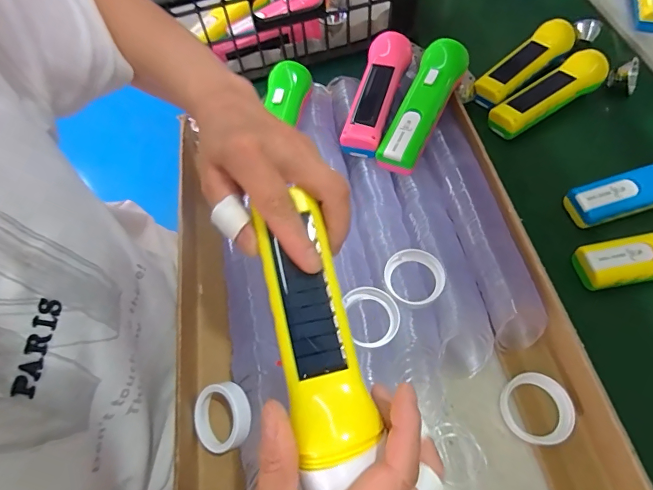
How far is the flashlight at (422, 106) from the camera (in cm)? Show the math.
Edges: (455, 40), (390, 171)
True span ≈ 16.1 cm
Span in the image = √((455 − 390)² + (171 − 40)²) = 146 px
Focal length ≈ 400 px
Distance = focal length × true span ÷ span in the image = 400 × 16.1 ÷ 146 = 44.1 cm
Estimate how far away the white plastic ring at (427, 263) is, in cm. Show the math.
Edges: (383, 277), (446, 277)
True span ≈ 5.8 cm
Span in the image = 446 − 383 = 63 px
Distance = focal length × true span ÷ span in the image = 400 × 5.8 ÷ 63 = 36.8 cm
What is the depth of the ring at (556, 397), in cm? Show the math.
Edges: (499, 407), (574, 408)
True span ≈ 6.3 cm
Span in the image = √((574 − 499)² + (408 − 407)²) = 75 px
Distance = focal length × true span ÷ span in the image = 400 × 6.3 ÷ 75 = 33.6 cm
